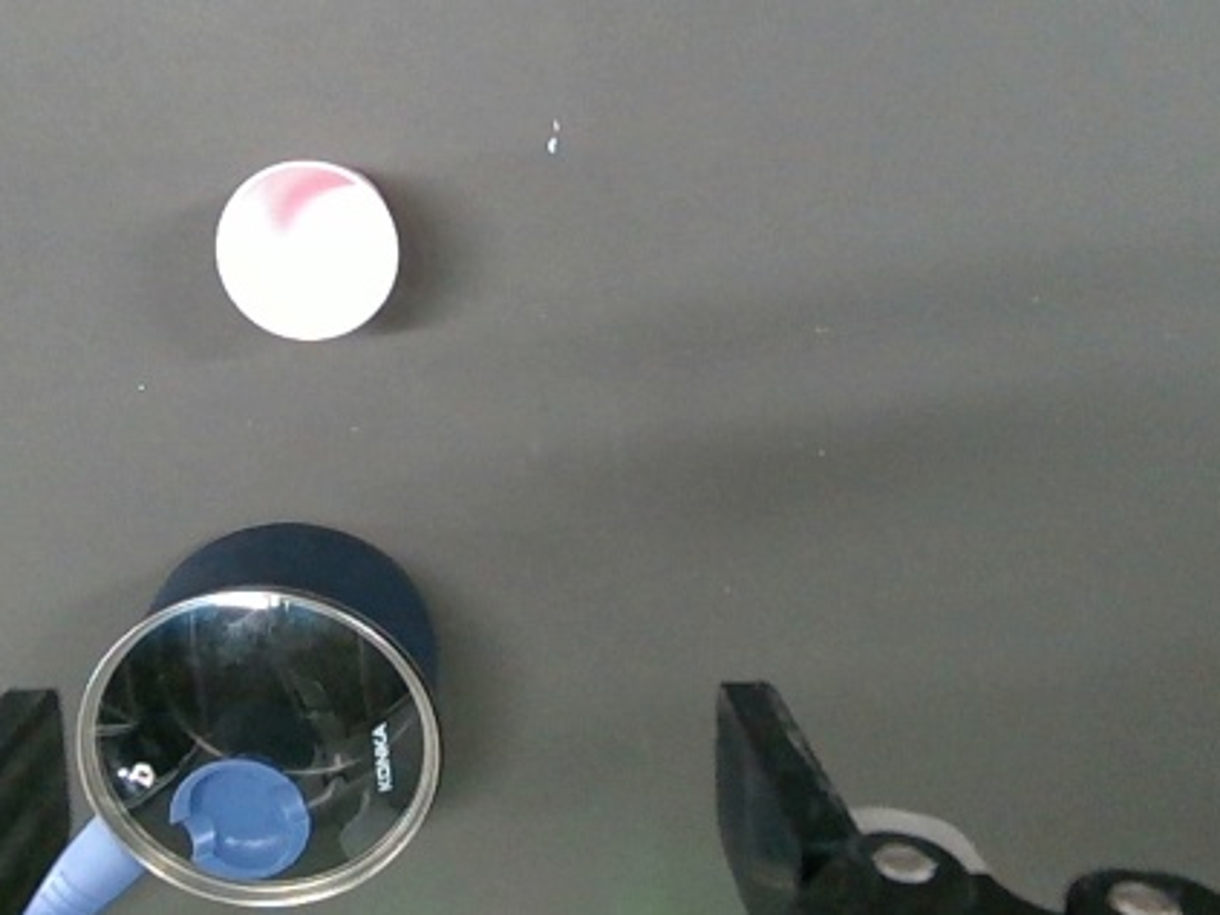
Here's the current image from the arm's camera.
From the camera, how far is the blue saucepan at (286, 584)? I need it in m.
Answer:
It's about 0.513 m away.
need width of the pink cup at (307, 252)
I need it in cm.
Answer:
roughly 7.6 cm
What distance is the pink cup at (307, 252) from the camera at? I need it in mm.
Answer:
Its depth is about 478 mm.
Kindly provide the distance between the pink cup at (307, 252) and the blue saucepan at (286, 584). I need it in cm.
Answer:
~15.5 cm
